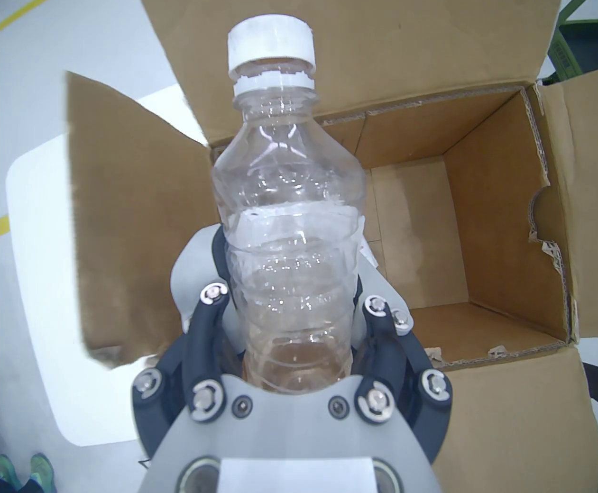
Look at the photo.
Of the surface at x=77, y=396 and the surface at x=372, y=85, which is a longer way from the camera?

the surface at x=77, y=396

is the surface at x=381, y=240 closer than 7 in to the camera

no

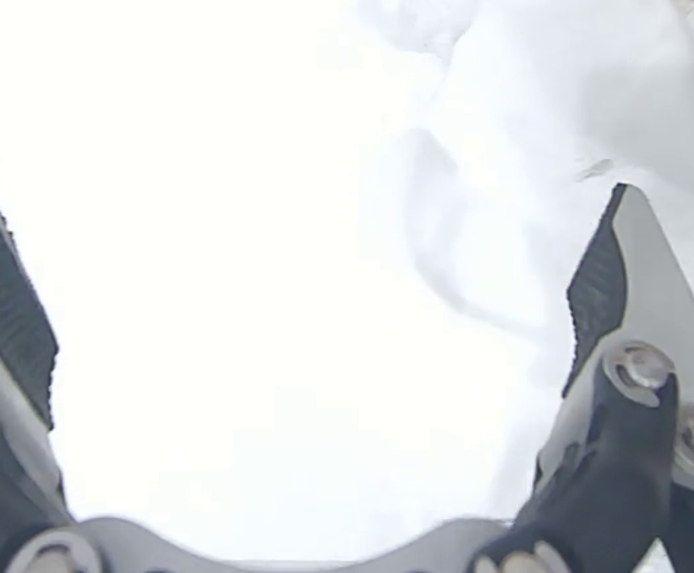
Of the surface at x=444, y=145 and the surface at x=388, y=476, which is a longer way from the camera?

the surface at x=388, y=476

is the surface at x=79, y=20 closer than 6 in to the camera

no

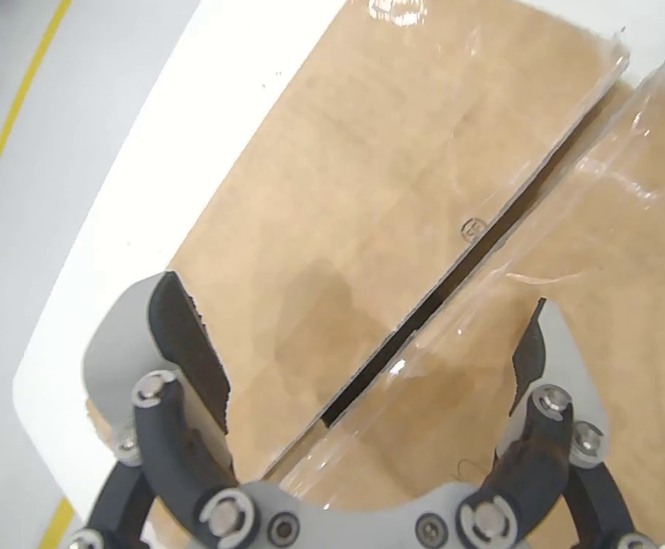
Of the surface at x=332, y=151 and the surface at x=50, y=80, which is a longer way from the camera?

the surface at x=50, y=80

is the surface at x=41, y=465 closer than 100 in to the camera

yes

